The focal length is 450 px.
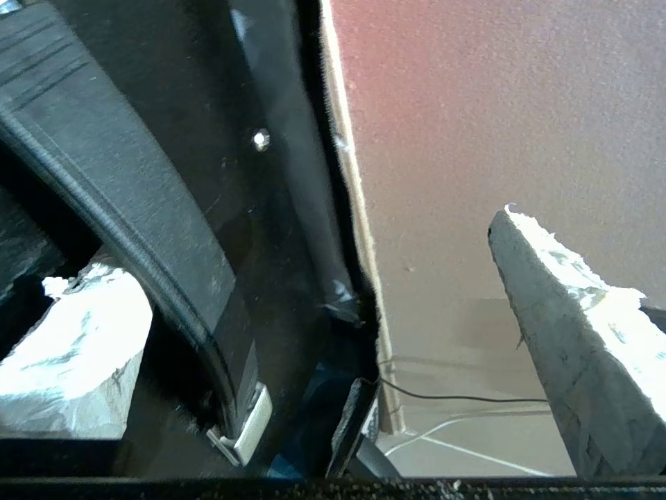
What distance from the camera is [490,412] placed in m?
0.698

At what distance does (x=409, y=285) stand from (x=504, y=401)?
247 millimetres

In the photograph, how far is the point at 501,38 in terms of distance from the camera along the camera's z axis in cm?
34.2

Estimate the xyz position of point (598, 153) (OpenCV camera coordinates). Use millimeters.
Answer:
(209, -77, 371)

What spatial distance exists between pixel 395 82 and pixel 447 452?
628mm

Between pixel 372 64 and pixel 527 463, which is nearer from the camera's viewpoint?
pixel 372 64

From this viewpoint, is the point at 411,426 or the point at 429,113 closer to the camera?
the point at 429,113

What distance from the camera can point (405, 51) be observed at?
0.375 metres

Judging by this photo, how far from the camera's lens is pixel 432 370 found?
0.684 m

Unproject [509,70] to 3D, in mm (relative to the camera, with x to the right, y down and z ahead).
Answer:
(135, -138, 355)

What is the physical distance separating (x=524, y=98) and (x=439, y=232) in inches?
6.59

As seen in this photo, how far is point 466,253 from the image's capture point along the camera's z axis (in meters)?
0.498

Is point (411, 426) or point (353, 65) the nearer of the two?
point (353, 65)

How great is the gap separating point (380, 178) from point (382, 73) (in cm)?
11.3

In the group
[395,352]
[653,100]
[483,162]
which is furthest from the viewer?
[395,352]

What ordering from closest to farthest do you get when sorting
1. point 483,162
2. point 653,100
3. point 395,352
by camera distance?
point 653,100
point 483,162
point 395,352

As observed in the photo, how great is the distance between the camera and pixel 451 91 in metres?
0.384

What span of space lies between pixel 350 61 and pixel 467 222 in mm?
198

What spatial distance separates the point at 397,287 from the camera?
0.584m

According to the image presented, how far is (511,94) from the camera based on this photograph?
0.366 m

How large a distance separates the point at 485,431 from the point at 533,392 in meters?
0.155

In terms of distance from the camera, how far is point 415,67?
0.382 meters

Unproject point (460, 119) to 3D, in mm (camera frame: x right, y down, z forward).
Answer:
(109, -113, 397)
